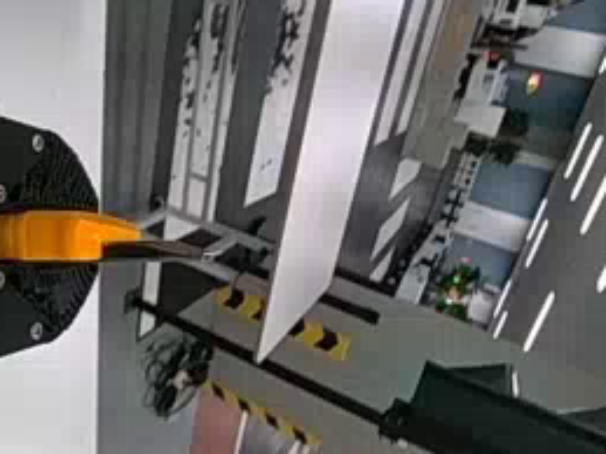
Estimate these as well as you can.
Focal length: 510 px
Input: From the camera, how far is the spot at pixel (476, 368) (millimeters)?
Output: 1947 millimeters
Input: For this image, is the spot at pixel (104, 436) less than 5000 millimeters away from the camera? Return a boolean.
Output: True
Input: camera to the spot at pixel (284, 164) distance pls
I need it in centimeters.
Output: 315.0 centimeters
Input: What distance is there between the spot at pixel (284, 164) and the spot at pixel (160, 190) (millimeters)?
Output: 1248 millimeters
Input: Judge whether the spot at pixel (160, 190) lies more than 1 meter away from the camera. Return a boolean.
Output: True
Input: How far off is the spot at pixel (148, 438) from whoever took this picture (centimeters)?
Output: 272.3 centimeters
